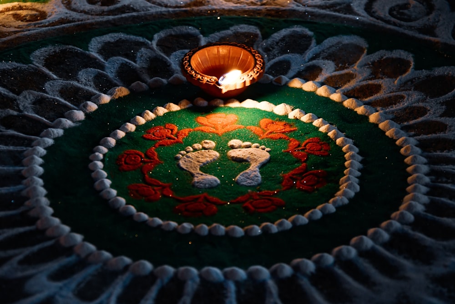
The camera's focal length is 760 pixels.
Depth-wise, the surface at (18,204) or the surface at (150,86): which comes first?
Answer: the surface at (18,204)
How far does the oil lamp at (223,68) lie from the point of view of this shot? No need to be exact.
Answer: roughly 74 cm
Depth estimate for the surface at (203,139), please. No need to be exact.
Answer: roughly 68 cm
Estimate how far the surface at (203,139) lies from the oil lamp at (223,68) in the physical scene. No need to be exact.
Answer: roughly 10 cm
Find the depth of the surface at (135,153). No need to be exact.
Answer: roughly 66 cm
